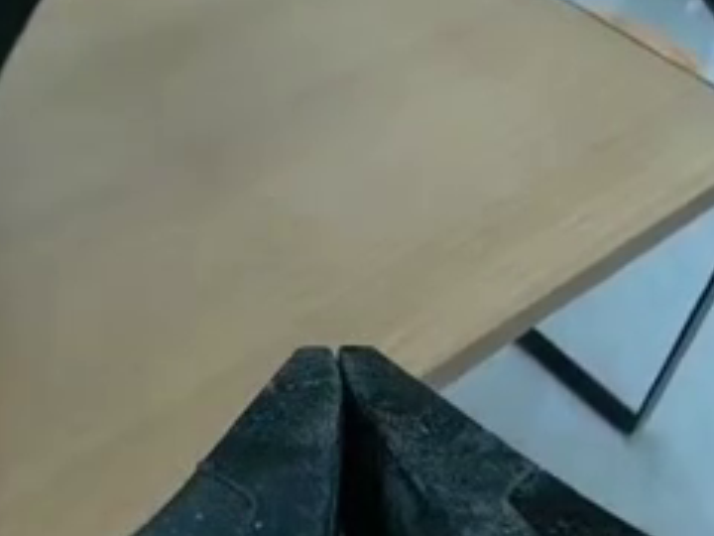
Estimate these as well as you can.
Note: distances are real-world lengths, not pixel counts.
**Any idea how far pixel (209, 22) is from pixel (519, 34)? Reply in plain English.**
Somewhere around 9.6 centimeters.

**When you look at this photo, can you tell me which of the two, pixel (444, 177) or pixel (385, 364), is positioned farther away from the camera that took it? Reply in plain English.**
Pixel (444, 177) lies farther out.

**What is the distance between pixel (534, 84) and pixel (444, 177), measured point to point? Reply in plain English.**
They're about 5.2 centimeters apart.

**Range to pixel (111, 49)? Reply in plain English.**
The camera is 27.7 centimeters from pixel (111, 49).

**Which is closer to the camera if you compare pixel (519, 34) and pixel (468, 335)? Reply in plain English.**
pixel (468, 335)

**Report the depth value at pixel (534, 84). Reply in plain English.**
It's 28.5 centimeters away.

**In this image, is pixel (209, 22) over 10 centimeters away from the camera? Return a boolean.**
true

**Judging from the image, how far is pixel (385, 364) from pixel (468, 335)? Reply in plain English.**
I get 12.0 centimeters.

